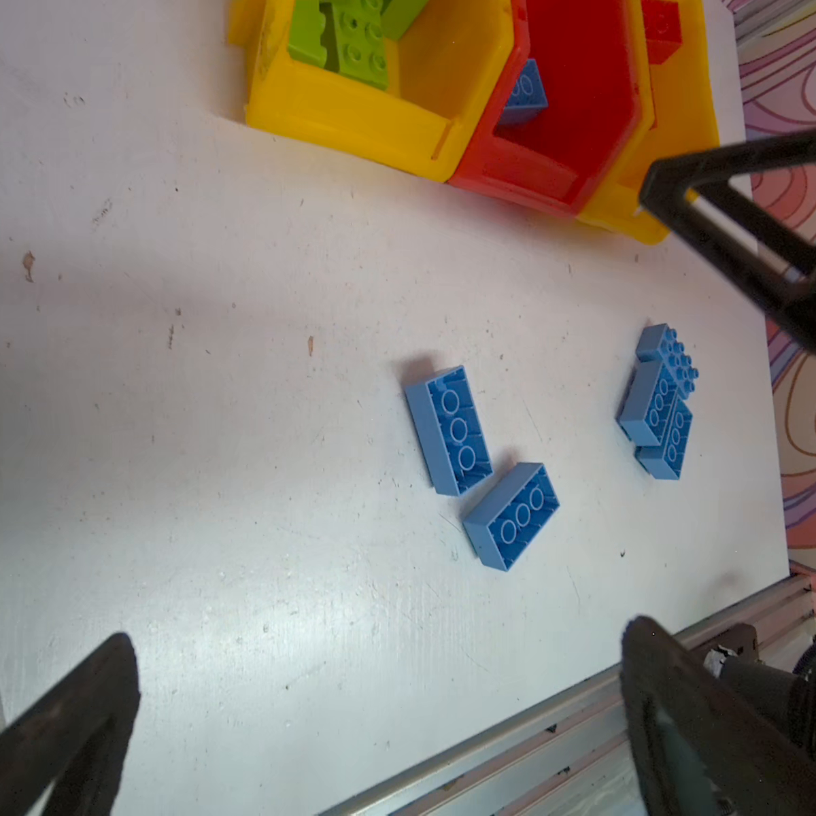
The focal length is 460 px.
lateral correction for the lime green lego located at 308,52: left
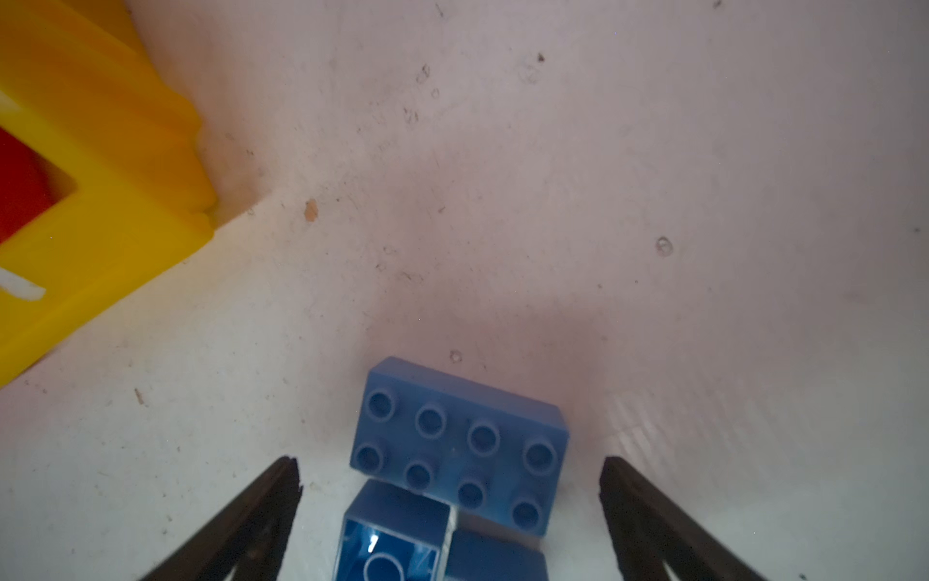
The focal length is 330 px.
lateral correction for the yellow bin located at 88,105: left
